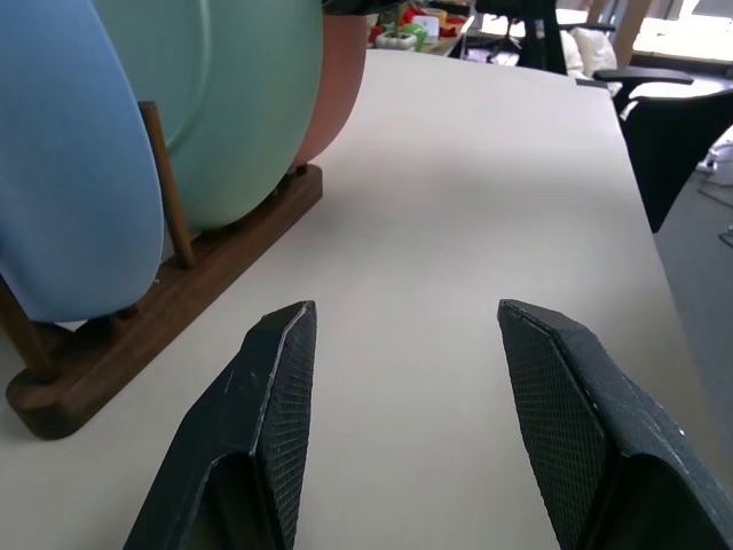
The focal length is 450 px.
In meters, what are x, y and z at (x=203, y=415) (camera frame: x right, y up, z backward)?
(-0.024, -0.020, -0.065)

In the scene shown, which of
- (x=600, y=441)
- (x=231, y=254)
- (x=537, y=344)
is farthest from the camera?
(x=231, y=254)

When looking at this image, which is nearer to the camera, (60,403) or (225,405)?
(225,405)

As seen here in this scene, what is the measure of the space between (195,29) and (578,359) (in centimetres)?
18.9

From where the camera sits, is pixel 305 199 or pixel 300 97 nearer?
pixel 300 97

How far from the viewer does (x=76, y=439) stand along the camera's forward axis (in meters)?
0.17

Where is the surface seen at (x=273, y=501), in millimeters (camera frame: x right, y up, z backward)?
(-13, -32, -63)

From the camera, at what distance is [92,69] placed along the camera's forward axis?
0.11 metres

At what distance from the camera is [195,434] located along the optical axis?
0.06 meters

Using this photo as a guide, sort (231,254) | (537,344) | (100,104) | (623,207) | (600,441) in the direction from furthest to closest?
1. (623,207)
2. (231,254)
3. (100,104)
4. (537,344)
5. (600,441)

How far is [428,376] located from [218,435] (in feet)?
0.48

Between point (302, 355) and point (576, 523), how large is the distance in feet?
0.17

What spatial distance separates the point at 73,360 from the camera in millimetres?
173

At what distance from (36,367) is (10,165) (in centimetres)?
8.4

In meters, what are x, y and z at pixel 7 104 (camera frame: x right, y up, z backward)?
(-0.083, 0.040, -0.103)

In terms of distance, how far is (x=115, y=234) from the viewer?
0.441 feet

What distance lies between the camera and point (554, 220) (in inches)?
12.04

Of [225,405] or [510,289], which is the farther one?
[510,289]

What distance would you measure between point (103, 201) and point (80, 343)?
0.08 meters

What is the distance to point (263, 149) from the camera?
0.20 meters

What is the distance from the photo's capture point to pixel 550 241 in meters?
0.28

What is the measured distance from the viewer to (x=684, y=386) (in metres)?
0.20
